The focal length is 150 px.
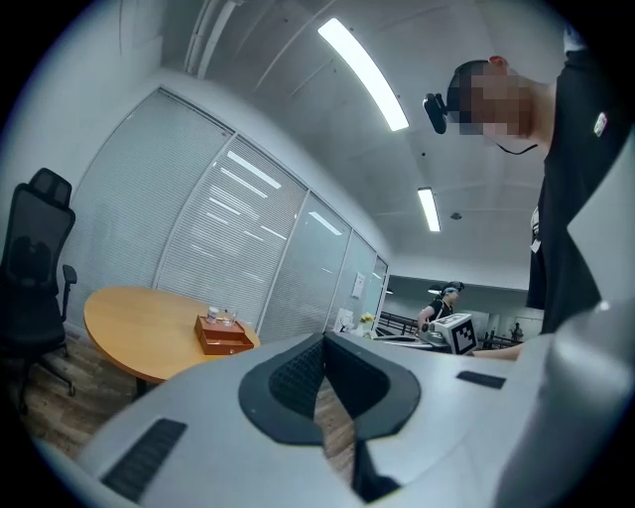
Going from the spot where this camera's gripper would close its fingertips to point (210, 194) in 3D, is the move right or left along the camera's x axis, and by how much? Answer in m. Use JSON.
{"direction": "left", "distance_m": 1.003}

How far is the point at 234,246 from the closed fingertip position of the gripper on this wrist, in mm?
1483

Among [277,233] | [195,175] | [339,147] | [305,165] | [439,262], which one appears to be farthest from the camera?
[439,262]

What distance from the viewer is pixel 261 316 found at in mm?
1528

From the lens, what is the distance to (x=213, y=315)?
25.97 inches

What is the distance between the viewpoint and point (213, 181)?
1.141 meters

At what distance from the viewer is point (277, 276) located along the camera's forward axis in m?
1.652

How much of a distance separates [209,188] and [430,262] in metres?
4.692

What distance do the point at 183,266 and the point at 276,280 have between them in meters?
0.947

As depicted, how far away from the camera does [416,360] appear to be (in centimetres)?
6.4

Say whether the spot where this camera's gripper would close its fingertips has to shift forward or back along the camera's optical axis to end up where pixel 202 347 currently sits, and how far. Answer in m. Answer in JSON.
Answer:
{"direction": "forward", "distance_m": 0.388}

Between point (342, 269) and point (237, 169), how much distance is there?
80.26 inches

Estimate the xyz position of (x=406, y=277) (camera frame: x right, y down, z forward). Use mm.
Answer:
(2386, 637, 3758)

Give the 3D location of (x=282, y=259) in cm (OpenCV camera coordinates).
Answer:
(-42.9, 6.0, 168.7)

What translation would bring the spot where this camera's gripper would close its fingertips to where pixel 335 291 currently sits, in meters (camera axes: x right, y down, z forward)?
(0.257, 0.552, 2.280)

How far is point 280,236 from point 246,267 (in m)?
0.507

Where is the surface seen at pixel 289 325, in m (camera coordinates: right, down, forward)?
(-0.391, 0.925, 1.795)

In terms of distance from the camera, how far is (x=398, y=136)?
1.816 meters

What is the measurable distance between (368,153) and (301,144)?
1.250 meters

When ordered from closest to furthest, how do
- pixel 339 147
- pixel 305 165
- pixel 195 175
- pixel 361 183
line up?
pixel 195 175, pixel 305 165, pixel 339 147, pixel 361 183

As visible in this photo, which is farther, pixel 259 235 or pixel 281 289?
pixel 281 289

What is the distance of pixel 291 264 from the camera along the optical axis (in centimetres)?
178.4

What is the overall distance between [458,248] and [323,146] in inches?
160.59

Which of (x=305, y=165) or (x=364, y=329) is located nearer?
(x=364, y=329)

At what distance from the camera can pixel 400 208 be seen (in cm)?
332.4

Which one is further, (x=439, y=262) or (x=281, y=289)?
(x=439, y=262)

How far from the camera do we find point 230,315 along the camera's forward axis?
2.425 feet
